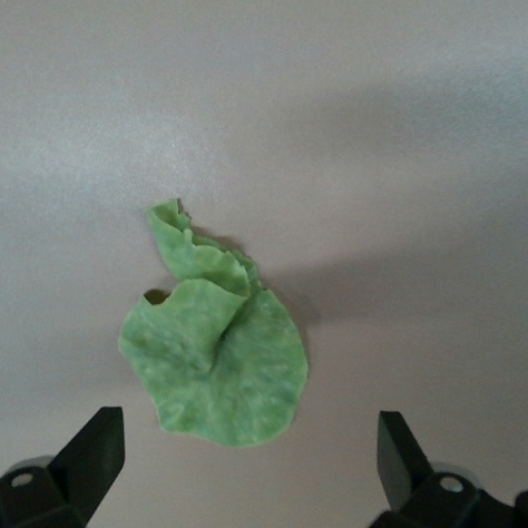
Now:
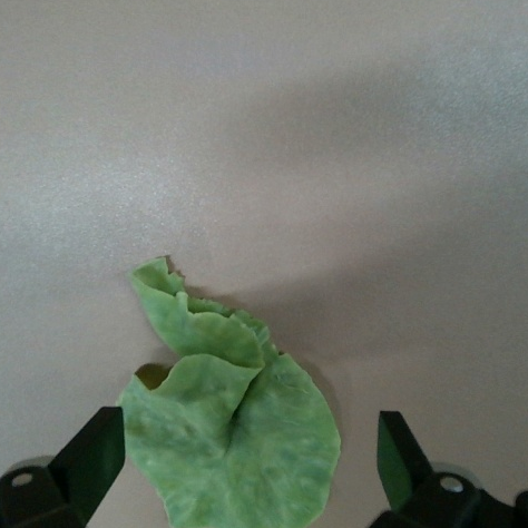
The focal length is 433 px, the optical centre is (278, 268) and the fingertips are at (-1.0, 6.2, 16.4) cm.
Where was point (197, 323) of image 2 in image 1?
[198, 255]
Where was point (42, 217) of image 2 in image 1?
[78, 157]
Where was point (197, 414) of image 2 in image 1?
[191, 330]
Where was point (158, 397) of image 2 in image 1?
[160, 313]
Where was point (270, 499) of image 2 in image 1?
[245, 413]
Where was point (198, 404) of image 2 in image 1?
[193, 321]
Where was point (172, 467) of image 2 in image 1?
[166, 376]
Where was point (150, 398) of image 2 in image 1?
[154, 316]
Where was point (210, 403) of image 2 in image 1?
[203, 321]
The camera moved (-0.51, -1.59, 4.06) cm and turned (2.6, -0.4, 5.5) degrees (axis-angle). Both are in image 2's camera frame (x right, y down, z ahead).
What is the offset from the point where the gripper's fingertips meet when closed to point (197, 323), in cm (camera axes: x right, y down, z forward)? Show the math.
Match in image 1: (198, 255)
Lens distortion: small
With the camera's turn undone = (198, 255) rotated by (-2.6, 0.4, -5.5) degrees = (201, 282)
Parallax in y = 282 - 323 = -41 px
Pixels from centre = 282 - 268 = 14 px
Depth = (focal length * move down - pixels from centre * move ahead) / parallax = (433 * (-1.59) - 14 * 4.06) / (-41) = (-688.47 - 56.84) / (-41) = -745.31 / (-41) = 18.2 cm
Right of the camera = (x - centre x) * depth / focal length = (197 - 278) * 18.2 / 433 = -3.4 cm
Down from the camera = (y - centre y) * depth / focal length = (323 - 268) * 18.2 / 433 = 2.3 cm
From the fingertips = (right, down, depth) - fingertips = (-3.4, 2.3, 18.2) - (-1.0, 6.2, 16.4) = (-2.4, -3.9, 1.8) cm
Between the fingers? no
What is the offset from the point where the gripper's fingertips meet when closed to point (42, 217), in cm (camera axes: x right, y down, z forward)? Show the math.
Match in image 1: (78, 157)
Lens distortion: small
With the camera's turn undone = (78, 157) rotated by (-2.6, 0.4, -5.5) degrees = (75, 197)
Parallax in x = 75 - 42 = 33 px
Pixels from centre = 75 - 278 = -203 px
Depth = (focal length * move right - pixels from centre * move ahead) / parallax = (433 * (-0.51) - (-203) * 4.06) / 33 = (-220.83 - (-824.18)) / 33 = 603.35 / 33 = 18.3 cm
Right of the camera = (x - centre x) * depth / focal length = (42 - 278) * 18.3 / 433 = -10.0 cm
Down from the camera = (y - centre y) * depth / focal length = (217 - 268) * 18.3 / 433 = -2.2 cm
From the fingertips = (right, down, depth) - fingertips = (-10.0, -2.2, 18.3) - (-1.0, 6.2, 16.4) = (-9.0, -8.4, 1.9) cm
Between the fingers? no
